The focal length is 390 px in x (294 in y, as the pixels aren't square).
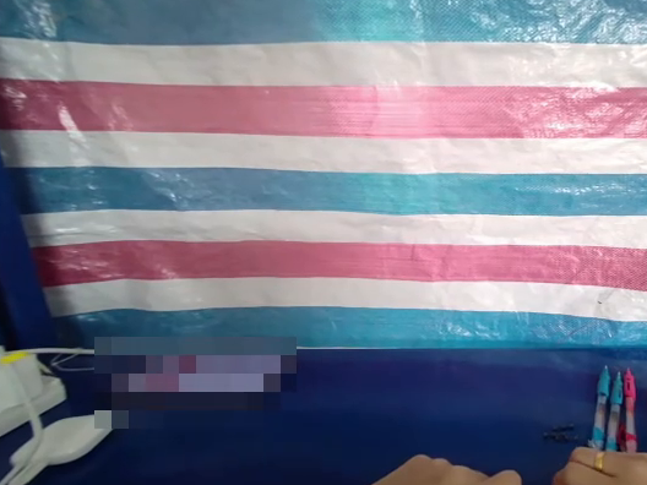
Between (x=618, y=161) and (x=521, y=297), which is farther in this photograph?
(x=521, y=297)

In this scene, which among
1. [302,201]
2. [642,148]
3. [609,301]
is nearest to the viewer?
[642,148]

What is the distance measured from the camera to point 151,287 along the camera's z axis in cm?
72.3

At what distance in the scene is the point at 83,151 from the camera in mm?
649

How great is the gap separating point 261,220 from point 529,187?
37.3 cm

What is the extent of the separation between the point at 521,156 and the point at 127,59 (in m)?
0.495

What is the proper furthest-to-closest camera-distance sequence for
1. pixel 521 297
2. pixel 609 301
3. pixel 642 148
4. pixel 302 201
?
1. pixel 302 201
2. pixel 521 297
3. pixel 609 301
4. pixel 642 148

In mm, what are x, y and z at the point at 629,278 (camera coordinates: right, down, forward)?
(376, 75, 422)

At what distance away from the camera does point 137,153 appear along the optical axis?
637 millimetres

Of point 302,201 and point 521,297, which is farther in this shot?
point 302,201

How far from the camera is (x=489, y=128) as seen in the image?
404 millimetres

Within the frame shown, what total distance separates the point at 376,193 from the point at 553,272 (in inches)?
10.87

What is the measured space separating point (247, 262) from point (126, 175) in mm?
209

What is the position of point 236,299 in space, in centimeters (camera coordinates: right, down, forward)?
(-11.1, 10.6, 69.2)

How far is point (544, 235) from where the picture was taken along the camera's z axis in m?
0.459

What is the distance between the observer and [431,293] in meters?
0.565

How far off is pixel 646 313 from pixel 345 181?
0.455m

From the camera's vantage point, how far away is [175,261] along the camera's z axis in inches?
27.67

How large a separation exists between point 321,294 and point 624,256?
1.421 ft

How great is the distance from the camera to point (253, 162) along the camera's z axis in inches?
22.72

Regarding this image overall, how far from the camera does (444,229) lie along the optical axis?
514 millimetres

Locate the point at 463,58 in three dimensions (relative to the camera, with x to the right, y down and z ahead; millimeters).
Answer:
(130, -255, 370)

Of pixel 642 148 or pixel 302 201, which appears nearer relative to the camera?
pixel 642 148
